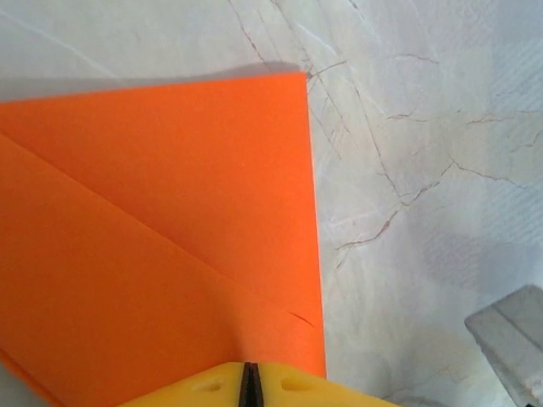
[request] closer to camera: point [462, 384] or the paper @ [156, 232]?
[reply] The nearer one is the paper @ [156, 232].
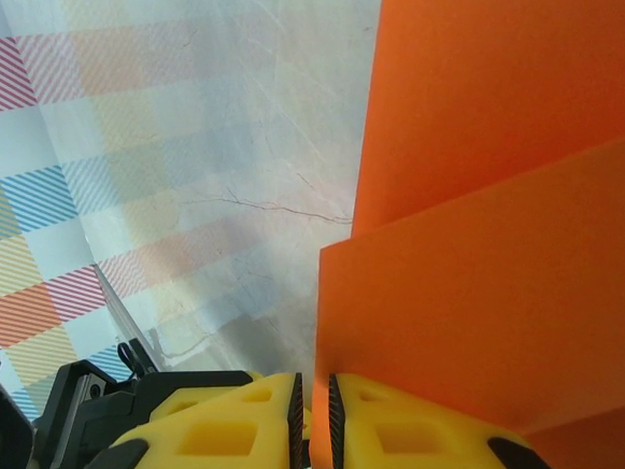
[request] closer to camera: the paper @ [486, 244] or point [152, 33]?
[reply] The nearer one is the paper @ [486, 244].
